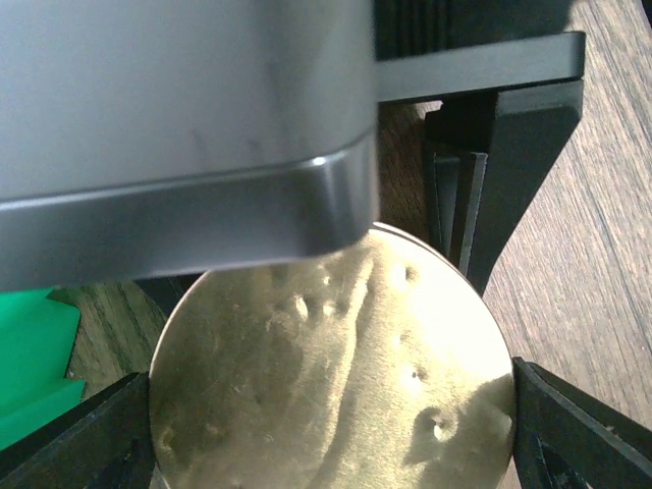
(1) Estimate depth: the spot at pixel (497, 449).
Solution: 8.6 centimetres
(2) Does the green bin at (31, 357) fall at a range of less than 6 centimetres from the camera?
Solution: no
(3) How far does the spot at pixel (356, 397) lie from the point of view of this shot?
Solution: 8.6 centimetres
(4) 36 centimetres — is the spot at pixel (144, 321) closer than that to the camera?
Solution: yes
(5) Could you figure out which of the spot at pixel (476, 343) and the spot at pixel (485, 270) is farther away?
Solution: the spot at pixel (485, 270)
(6) How far into the scene is the spot at pixel (205, 449), counting from the camera?
Solution: 8.7 centimetres
(7) So how far is the green bin at (31, 357) from the spot at pixel (497, 449)?
Solution: 14.3 centimetres
